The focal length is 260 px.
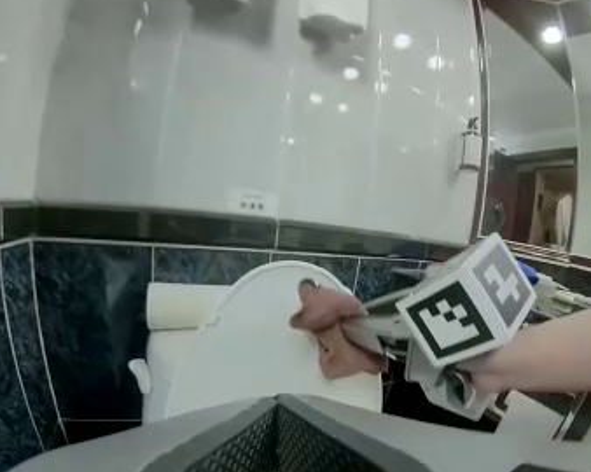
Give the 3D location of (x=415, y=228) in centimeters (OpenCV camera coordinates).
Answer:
(32.9, -2.5, 70.2)

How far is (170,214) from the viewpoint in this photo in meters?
0.441

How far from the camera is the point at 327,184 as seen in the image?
22.44 inches

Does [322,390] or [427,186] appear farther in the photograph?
[427,186]

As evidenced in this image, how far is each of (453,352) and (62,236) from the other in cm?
56.3

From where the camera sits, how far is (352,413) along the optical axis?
0.283ft

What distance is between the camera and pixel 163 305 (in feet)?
1.278

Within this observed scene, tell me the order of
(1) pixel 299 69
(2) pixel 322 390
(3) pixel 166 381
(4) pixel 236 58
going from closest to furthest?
(3) pixel 166 381
(2) pixel 322 390
(4) pixel 236 58
(1) pixel 299 69

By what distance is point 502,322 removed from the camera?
0.150 meters

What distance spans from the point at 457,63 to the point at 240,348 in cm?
101.6

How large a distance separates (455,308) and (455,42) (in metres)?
0.982

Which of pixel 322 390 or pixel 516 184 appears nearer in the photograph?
pixel 322 390

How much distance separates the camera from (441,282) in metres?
0.175

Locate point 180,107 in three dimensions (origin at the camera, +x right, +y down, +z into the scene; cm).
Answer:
(-20.0, -23.4, 42.8)

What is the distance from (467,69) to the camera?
751 millimetres

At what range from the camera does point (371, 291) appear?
2.165ft

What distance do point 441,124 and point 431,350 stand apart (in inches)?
29.16

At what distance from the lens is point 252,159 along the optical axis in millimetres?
494

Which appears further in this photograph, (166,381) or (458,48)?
(458,48)

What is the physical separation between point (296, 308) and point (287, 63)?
47.8 cm

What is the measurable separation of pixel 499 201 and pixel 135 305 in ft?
3.588

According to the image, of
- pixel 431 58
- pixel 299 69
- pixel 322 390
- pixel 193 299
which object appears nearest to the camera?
pixel 322 390

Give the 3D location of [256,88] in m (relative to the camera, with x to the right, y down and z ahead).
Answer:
(-0.072, -0.288, 0.480)
